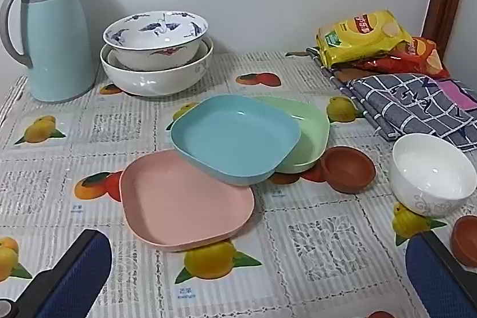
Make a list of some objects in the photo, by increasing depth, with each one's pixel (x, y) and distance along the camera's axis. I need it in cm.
1. pink plate: [170, 204]; 39.3 cm
2. blue plate: [241, 140]; 44.1 cm
3. small brown bowl: [346, 169]; 45.0 cm
4. white bowl: [171, 81]; 52.5 cm
5. green plate: [313, 123]; 53.0 cm
6. white bowl: [155, 41]; 63.2 cm
7. yellow chip bag: [365, 35]; 64.6 cm
8. red snack bag: [420, 55]; 65.7 cm

